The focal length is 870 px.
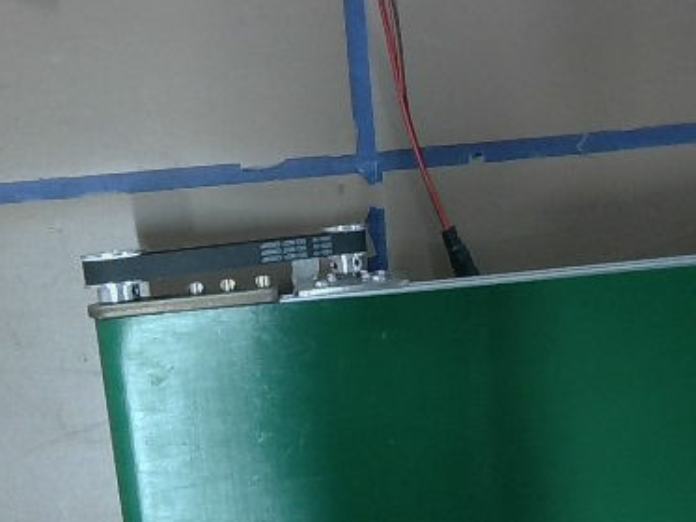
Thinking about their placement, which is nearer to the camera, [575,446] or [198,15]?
[575,446]

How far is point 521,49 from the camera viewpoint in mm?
426

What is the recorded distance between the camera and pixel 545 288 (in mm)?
364

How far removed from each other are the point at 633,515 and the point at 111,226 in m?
0.276

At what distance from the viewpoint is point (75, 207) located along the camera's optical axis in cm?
42.2

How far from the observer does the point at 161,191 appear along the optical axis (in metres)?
0.423

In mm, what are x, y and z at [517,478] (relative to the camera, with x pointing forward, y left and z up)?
(369, -73, -93)

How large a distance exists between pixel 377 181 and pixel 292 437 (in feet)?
0.447

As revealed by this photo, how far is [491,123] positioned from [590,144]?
0.162 ft

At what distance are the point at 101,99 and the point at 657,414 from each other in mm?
292

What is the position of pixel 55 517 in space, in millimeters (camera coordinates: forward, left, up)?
(434, 152, -133)

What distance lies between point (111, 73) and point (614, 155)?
24.6 centimetres

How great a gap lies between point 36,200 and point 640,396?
0.966 feet

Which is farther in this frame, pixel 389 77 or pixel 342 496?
pixel 389 77

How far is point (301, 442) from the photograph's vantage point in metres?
0.363

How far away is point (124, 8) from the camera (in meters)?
0.416

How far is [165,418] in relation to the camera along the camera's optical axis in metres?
0.360

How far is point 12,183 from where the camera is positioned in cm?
42.0

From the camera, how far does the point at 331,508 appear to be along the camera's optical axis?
36.6cm

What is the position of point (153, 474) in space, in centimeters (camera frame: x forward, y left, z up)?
(36.1, 8.3, -9.1)

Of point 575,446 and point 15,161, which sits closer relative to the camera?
point 575,446
